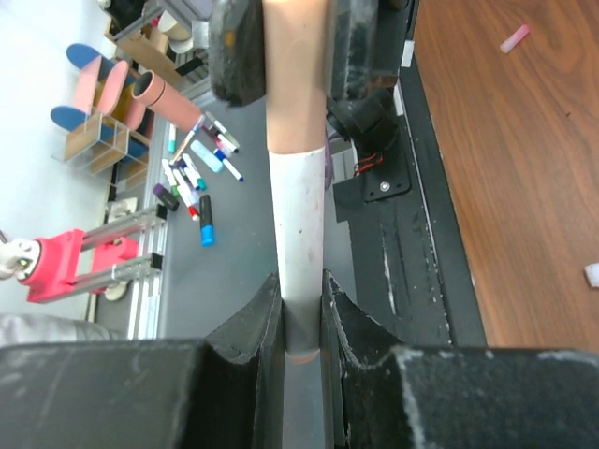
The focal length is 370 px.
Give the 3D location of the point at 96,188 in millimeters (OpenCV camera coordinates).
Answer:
(-1338, -267, 2326)

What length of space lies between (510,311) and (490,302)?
0.071 ft

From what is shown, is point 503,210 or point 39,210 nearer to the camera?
point 503,210

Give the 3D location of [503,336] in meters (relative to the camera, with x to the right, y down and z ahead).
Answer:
(0.216, 0.117, 0.402)

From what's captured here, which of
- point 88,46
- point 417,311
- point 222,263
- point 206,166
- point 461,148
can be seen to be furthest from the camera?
point 88,46

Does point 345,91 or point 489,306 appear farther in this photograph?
point 489,306

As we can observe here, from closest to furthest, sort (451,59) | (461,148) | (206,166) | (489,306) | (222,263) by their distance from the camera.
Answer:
1. (489,306)
2. (461,148)
3. (451,59)
4. (222,263)
5. (206,166)

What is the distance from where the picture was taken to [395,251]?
493mm

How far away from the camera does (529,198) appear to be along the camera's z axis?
17.04 inches

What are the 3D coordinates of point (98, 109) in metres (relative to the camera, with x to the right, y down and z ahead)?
(-1.227, -0.710, 2.148)

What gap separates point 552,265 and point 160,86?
28.47 inches

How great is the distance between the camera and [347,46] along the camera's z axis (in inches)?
2.37

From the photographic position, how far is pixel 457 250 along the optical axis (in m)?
0.456

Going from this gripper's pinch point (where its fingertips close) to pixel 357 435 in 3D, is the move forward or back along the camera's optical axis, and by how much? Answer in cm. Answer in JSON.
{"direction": "back", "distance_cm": 9.0}

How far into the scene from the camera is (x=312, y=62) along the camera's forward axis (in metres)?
0.071

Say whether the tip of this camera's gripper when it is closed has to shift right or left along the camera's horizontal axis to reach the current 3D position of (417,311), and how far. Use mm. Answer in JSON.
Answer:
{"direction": "right", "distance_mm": 138}

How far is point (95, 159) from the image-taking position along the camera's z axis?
2186 mm

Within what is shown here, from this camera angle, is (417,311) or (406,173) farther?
(406,173)

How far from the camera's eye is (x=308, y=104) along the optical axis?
7.7 cm

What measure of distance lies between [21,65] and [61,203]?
85.1cm

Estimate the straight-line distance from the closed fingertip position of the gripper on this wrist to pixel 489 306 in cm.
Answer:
34.8

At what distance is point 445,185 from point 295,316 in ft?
1.415

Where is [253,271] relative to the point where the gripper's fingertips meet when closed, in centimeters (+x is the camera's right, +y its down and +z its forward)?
(-8.6, 5.0, 45.2)

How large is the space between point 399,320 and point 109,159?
221.3 cm

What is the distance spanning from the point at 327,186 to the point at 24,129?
225.9 cm

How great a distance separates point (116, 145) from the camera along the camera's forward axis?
6.948 ft

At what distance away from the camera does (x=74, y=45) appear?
7.634 ft
